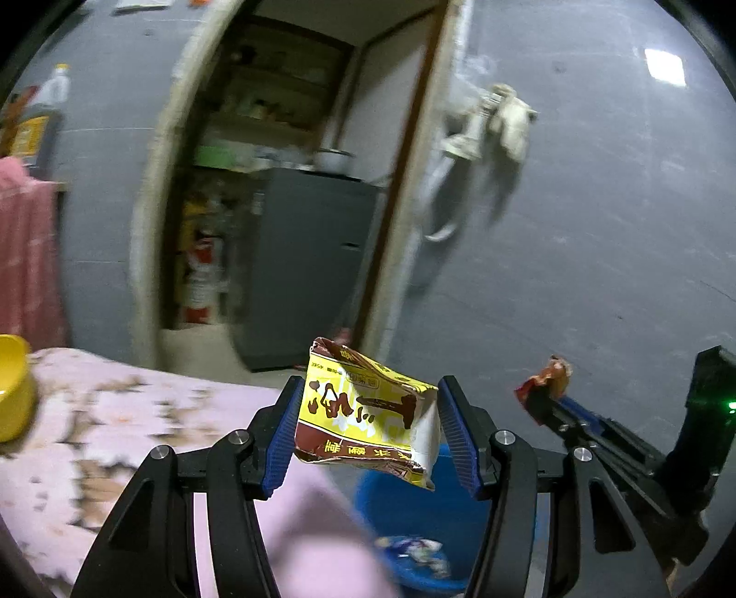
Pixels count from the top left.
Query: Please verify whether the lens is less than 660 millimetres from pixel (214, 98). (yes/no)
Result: no
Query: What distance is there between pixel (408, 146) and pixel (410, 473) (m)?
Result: 0.909 metres
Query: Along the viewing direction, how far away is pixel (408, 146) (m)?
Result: 0.788 metres
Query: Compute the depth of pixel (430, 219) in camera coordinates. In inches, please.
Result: 32.3 inches
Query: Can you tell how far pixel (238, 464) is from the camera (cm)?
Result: 6.3 centimetres
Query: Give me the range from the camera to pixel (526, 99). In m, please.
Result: 0.563 metres
